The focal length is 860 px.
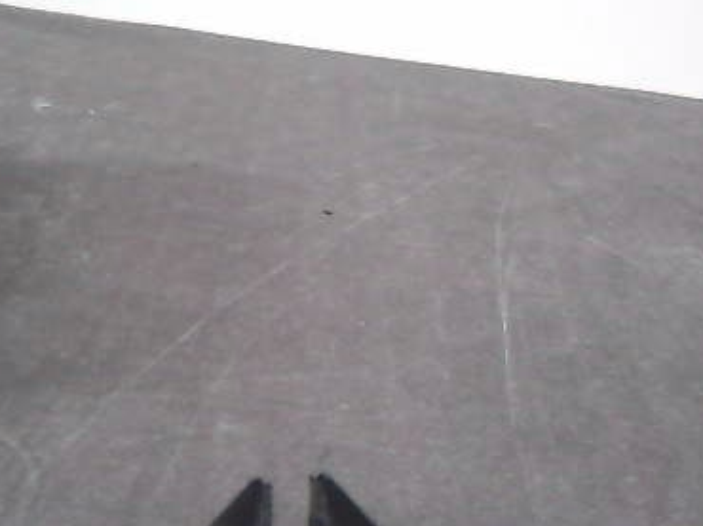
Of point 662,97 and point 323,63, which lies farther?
point 662,97

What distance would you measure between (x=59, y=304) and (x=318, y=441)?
124 mm

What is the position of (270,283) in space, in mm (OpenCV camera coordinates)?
(-36, 9, 381)

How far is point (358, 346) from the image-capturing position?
0.351 metres

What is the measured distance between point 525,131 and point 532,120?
0.091ft

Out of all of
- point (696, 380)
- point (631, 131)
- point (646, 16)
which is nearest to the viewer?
point (696, 380)

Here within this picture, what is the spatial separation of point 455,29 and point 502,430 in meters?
0.435

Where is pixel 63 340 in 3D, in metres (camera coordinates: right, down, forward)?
(-0.110, 0.030, 0.322)

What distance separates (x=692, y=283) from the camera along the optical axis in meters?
0.445

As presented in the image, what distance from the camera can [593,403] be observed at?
1.135ft

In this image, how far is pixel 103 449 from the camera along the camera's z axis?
0.911 ft

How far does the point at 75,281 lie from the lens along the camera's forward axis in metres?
0.357

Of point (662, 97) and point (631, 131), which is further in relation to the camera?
point (662, 97)

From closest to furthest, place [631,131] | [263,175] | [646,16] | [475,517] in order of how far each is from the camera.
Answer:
1. [475,517]
2. [263,175]
3. [631,131]
4. [646,16]

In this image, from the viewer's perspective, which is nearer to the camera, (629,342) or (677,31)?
(629,342)

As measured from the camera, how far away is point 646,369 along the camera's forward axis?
14.67 inches

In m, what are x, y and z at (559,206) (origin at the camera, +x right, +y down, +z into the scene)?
(0.118, -0.032, 0.501)

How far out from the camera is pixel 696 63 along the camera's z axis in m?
0.706

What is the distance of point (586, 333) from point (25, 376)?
0.238 meters

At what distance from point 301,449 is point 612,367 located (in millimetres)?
149

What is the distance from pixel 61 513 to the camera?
0.252m

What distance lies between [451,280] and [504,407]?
91 millimetres

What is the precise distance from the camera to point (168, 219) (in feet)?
1.366
